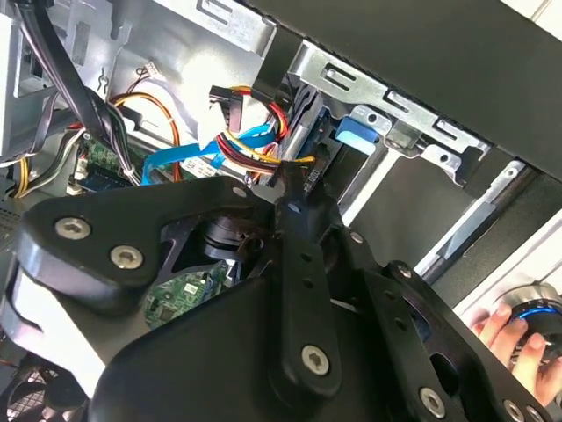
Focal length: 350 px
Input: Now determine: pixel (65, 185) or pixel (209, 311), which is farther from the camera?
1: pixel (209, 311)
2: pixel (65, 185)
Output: 2
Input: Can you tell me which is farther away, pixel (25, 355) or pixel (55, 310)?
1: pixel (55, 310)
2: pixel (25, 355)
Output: 2
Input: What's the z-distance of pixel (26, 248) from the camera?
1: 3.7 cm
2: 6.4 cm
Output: 2
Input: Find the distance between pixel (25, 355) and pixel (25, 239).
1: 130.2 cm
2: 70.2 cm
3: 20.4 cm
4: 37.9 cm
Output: 4
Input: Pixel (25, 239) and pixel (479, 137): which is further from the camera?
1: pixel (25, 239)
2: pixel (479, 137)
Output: 2
